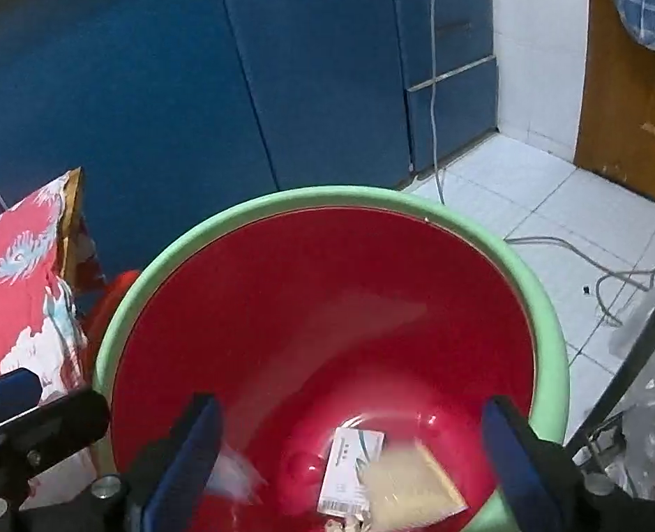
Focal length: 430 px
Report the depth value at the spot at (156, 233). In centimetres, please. About 72.4 cm.
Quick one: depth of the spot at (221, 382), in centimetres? About 30.9 cm.
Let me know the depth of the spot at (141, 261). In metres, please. About 0.728 m.
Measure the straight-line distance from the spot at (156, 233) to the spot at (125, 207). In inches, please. About 3.2 in.
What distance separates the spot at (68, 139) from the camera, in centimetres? About 54.5 cm.
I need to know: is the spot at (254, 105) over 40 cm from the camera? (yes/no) Yes.
